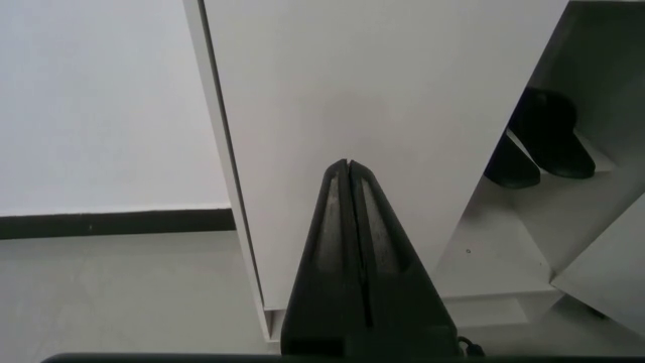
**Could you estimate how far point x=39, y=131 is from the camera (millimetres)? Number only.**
566

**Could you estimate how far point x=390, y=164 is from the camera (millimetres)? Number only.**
296

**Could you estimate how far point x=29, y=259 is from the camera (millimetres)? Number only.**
708

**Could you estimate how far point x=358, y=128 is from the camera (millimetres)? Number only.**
262

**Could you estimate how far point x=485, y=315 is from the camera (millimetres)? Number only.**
656

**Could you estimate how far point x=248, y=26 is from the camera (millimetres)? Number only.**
197

